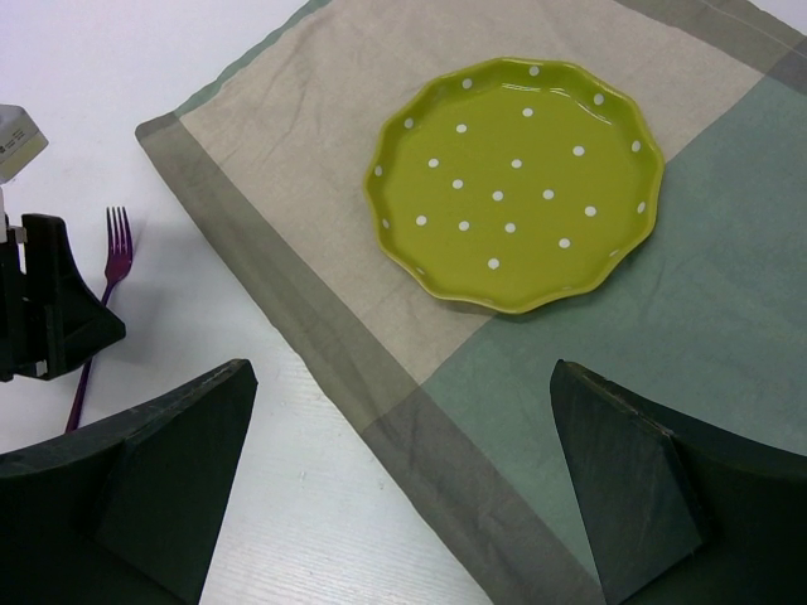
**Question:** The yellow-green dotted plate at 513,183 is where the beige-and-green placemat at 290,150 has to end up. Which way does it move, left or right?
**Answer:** Right.

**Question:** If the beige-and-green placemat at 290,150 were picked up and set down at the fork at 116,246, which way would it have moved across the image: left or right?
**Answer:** Left.

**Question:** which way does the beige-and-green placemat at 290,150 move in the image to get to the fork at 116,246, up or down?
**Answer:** Down.

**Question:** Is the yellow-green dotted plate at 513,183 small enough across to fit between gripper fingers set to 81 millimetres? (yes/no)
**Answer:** No.

